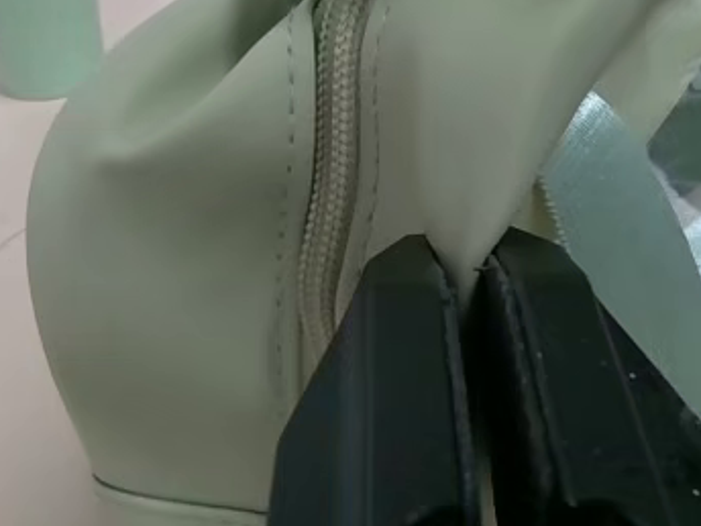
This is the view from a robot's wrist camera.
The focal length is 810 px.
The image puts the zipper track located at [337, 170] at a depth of 11.1 cm.
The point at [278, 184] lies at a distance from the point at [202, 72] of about 2.8 cm.
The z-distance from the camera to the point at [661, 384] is 6.7 cm.
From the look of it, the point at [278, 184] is 11.5 cm from the camera.
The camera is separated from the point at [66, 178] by 12.8 cm.
